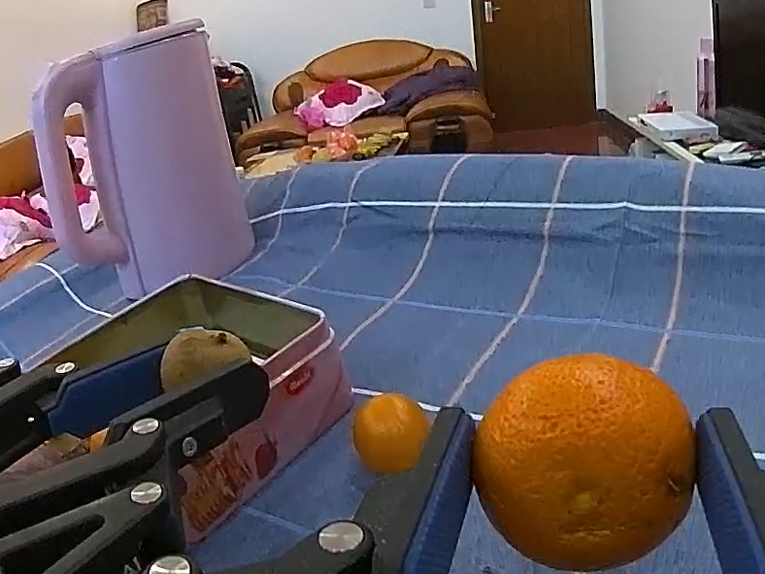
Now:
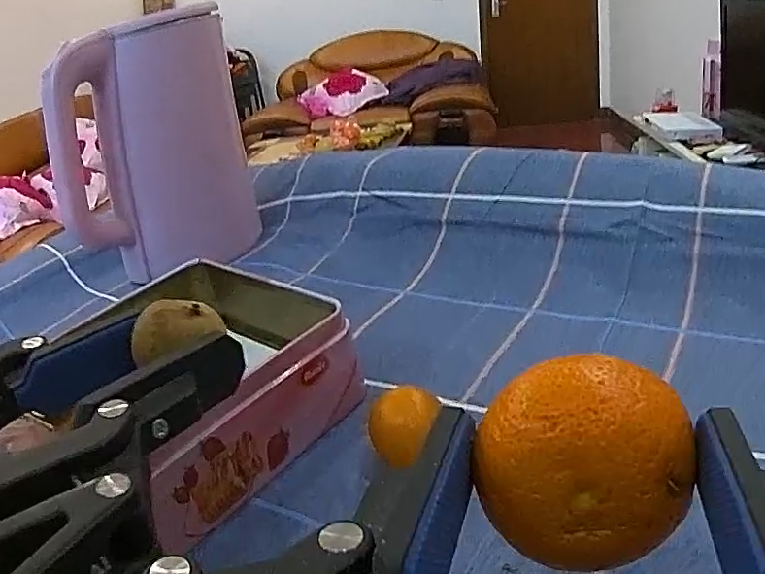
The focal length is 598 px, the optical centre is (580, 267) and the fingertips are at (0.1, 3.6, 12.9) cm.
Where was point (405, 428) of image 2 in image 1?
[388, 435]
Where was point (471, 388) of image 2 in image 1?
[456, 394]
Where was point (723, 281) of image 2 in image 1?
[709, 279]
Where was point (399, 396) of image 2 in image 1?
[381, 404]
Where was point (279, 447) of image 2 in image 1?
[267, 456]
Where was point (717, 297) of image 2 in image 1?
[703, 296]
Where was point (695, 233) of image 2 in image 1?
[679, 233]
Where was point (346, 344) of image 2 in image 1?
[331, 353]
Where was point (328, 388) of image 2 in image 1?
[314, 397]
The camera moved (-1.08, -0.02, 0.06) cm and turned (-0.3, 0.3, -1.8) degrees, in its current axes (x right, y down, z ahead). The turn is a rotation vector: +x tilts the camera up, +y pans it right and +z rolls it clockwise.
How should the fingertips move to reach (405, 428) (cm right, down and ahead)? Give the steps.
Match in image 1: (388, 435)
Lens distortion: too large to triangulate
Depth by eye ≈ 22.0 cm
Right of the camera ≈ -6.8 cm
Down from the camera ≈ 6.3 cm
Offset = (right, down, depth) − fingertips = (-6.8, 6.3, 22.0) − (0.1, 3.6, 12.9) = (-6.9, 2.7, 9.1) cm
Would closing now pinch that exact spot? no
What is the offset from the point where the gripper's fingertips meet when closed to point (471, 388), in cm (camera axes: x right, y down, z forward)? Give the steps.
Match in image 1: (456, 394)
Lens distortion: small
Corrected for the turn = (456, 394) rotated by (0.3, -0.3, 1.8) degrees = (449, 387)
Shift in x = 449 − 471 = -22 px
Pixels from centre = 449 − 580 = -131 px
Depth = (focal length × move right − pixels from centre × move ahead) / shift = (598 × (-1.08) − (-131) × 0.06) / (-22) = (-645.84 − (-7.86)) / (-22) = -637.98 / (-22) = 29.0 cm
Right of the camera ≈ -5.4 cm
Down from the camera ≈ 6.1 cm
Offset = (right, down, depth) − fingertips = (-5.4, 6.1, 29.0) − (0.1, 3.6, 12.9) = (-5.5, 2.5, 16.1) cm
Would closing now pinch that exact spot? no
